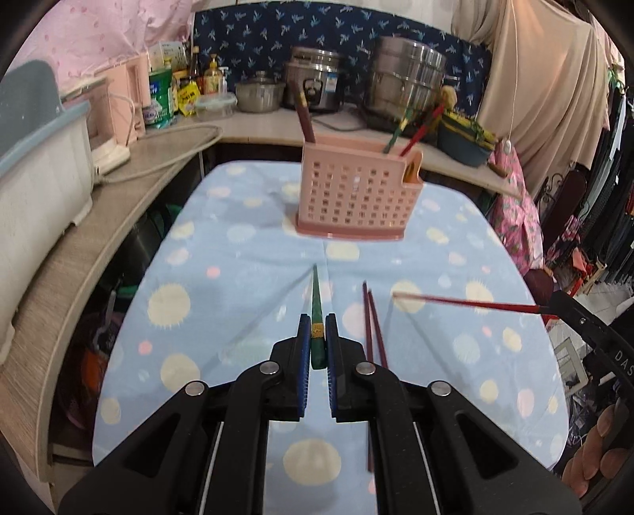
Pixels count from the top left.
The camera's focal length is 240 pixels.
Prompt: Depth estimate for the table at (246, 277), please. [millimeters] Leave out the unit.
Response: 308

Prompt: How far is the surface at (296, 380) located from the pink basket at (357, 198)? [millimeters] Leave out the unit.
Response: 297

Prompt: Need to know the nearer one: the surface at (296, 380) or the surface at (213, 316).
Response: surface at (296, 380)

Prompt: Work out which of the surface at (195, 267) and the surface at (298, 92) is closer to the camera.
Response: surface at (298, 92)

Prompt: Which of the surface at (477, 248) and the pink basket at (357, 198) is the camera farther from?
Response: surface at (477, 248)

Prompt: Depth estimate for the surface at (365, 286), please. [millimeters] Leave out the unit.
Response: 321

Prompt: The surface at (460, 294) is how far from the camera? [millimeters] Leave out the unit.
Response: 327

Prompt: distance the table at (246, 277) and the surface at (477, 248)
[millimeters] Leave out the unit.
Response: 433

